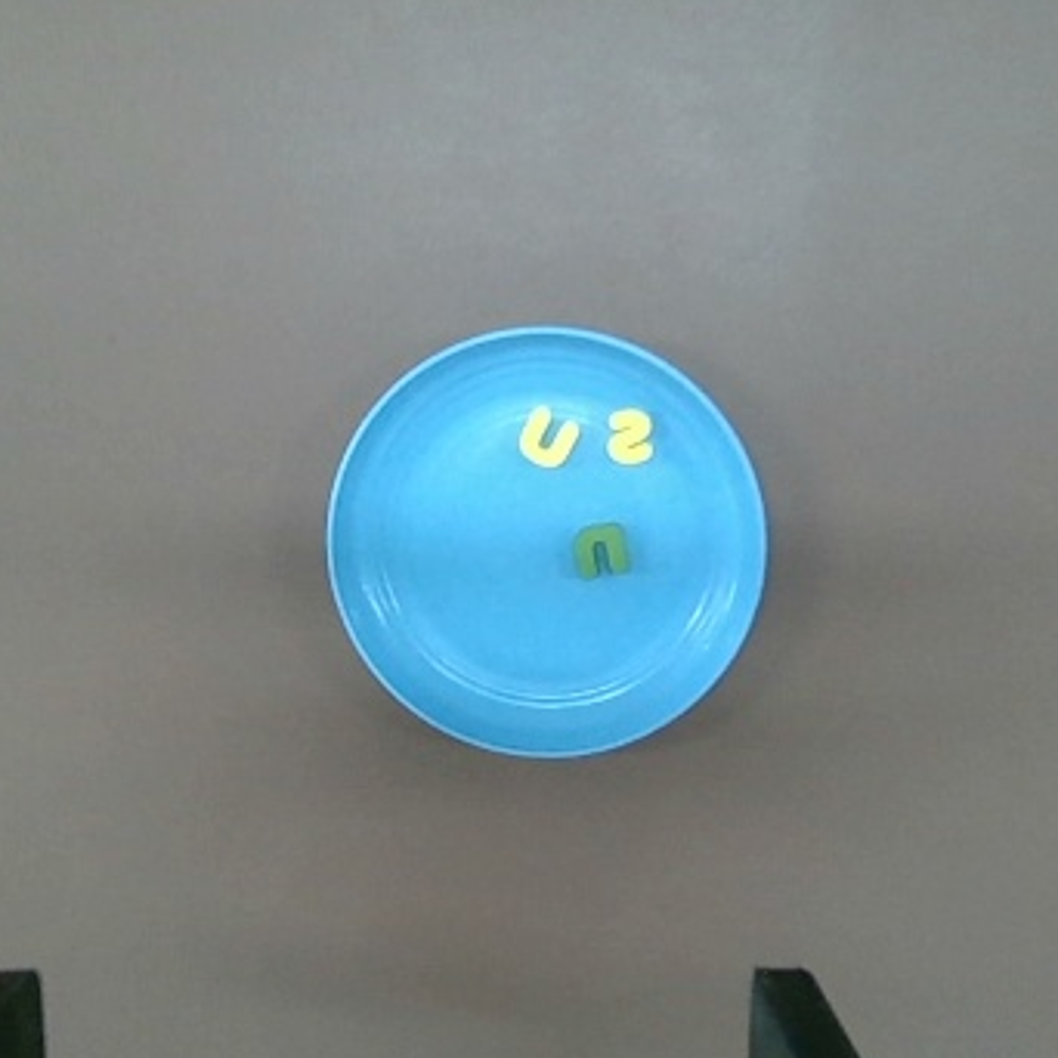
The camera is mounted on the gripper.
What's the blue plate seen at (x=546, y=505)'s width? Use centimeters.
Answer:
19.7 cm
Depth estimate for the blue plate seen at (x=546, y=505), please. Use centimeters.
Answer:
55.7 cm
